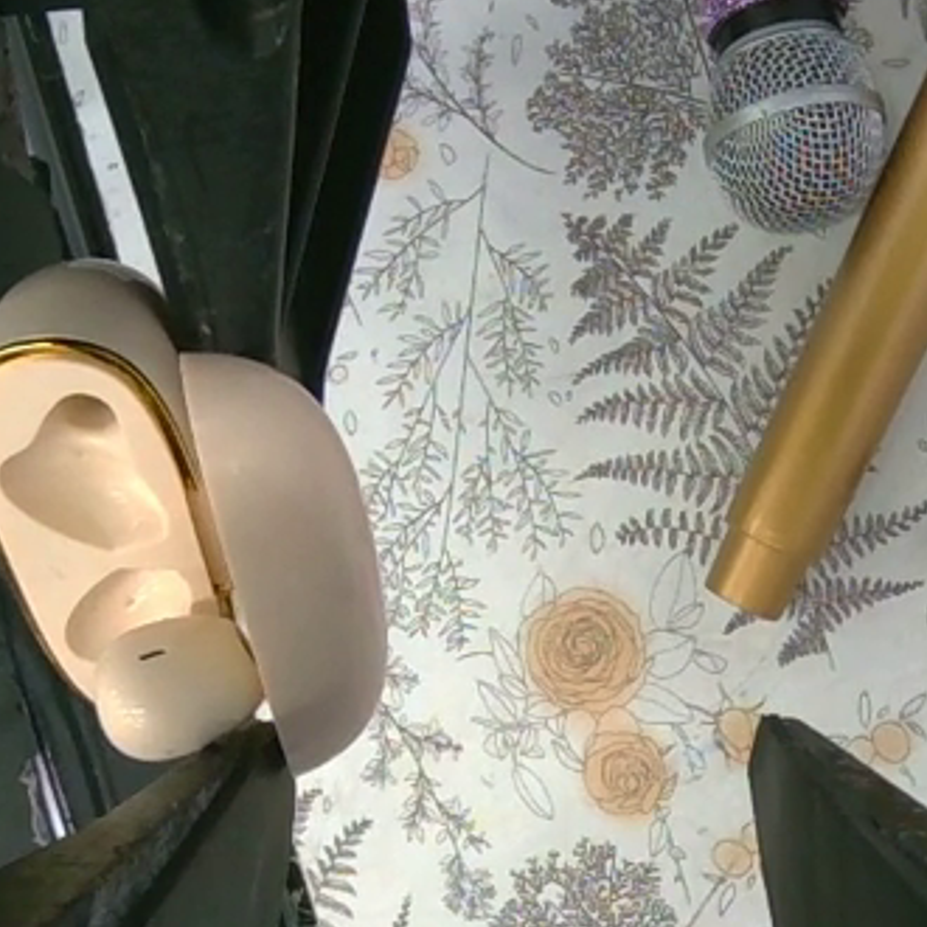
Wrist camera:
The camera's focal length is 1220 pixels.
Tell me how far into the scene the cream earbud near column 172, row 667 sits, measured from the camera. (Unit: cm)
12.7 centimetres

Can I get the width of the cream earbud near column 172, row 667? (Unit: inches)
0.7 inches

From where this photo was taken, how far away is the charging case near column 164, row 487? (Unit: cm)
12.7 centimetres

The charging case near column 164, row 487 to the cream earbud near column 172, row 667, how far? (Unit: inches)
0.7 inches

